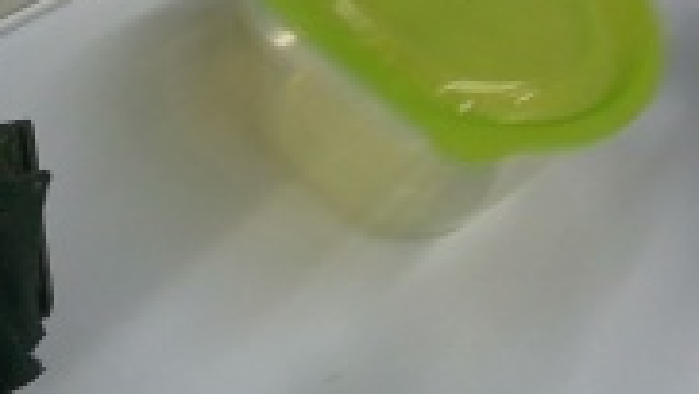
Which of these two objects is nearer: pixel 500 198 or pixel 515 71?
pixel 515 71

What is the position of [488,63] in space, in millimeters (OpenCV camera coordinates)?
(32, -31, 189)

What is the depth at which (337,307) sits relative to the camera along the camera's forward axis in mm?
207

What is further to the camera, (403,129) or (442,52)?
(442,52)

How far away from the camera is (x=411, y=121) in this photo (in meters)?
0.161

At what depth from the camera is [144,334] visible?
188 millimetres

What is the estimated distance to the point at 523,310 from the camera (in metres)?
0.223

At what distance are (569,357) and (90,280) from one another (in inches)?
4.75

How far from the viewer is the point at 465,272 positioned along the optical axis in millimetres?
224

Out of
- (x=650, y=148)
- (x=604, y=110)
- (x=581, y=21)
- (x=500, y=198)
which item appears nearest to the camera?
(x=604, y=110)

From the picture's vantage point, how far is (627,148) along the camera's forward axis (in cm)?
27.3

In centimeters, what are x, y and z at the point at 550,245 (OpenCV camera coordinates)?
(5.7, 1.3, 23.9)

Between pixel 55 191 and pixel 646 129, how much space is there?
0.626ft

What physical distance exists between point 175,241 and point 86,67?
0.192ft

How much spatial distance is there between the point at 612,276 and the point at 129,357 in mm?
135

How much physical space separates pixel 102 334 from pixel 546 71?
0.116 m

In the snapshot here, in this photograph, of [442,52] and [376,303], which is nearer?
[442,52]

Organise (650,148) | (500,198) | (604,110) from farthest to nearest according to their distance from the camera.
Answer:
1. (650,148)
2. (500,198)
3. (604,110)

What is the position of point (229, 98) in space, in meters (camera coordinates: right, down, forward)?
(-0.034, -0.028, 0.235)

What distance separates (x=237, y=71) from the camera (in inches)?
9.48

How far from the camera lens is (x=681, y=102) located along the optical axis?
0.297 m

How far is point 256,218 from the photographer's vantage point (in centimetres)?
21.5

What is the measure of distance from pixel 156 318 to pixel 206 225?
28 mm
